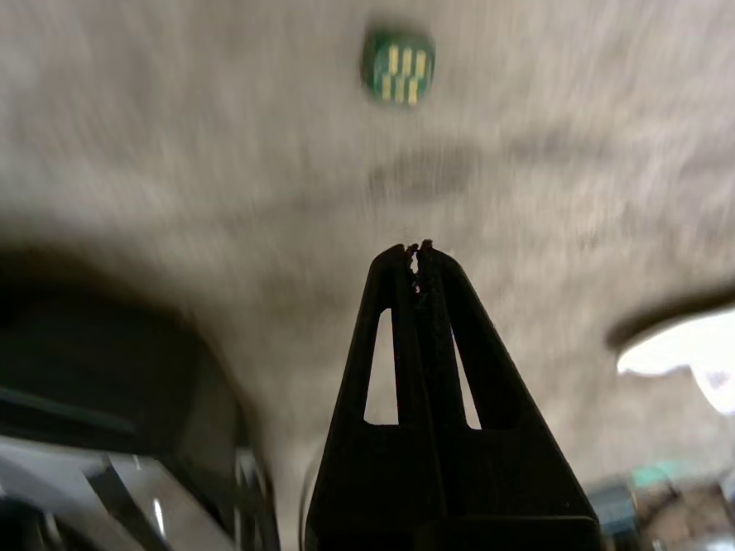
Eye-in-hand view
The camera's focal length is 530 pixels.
Between the white cloth located at (699, 351) and the green die located at (398, 64), which is further from where the shot was taken?
=> The white cloth.
Guess how far the spot at (127, 174) is from the lens. Round it. Don't use digits.
=> Forty-seven centimetres.
At what distance from the camera does the spot at (495, 120) appear? Round it. Don't use digits.
=> Forty-nine centimetres.
Give me the direct distance from the white cloth located at (699, 351) to the green die located at (398, 64). Round it. Don't use digits.
=> Fifty-seven centimetres.
Tell me the distance between the camera and the spot at (3, 260). Round it. Don't use digits.
=> Fifty-one centimetres.
